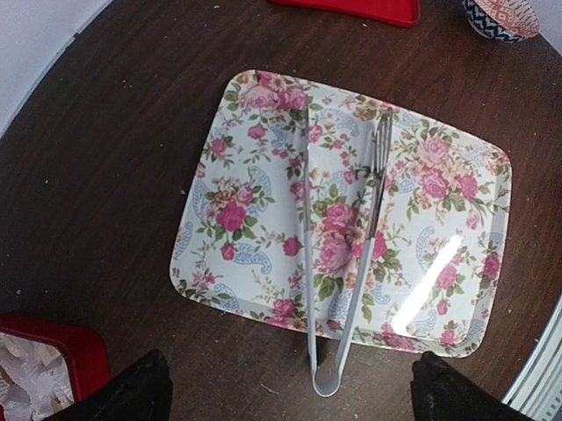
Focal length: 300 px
(1) In the approach direction, what's the distance between the fingertips and the red lid at (395,12), in centimetres? Digits only.
Solution: 29.2
(2) do i go right to grab the red lid at (395,12)? Answer yes or no.
Solution: Yes
(3) How big is the gap between the gripper tips and the floral tray at (239,253), in centimetres? Digits only.
Solution: 16.1
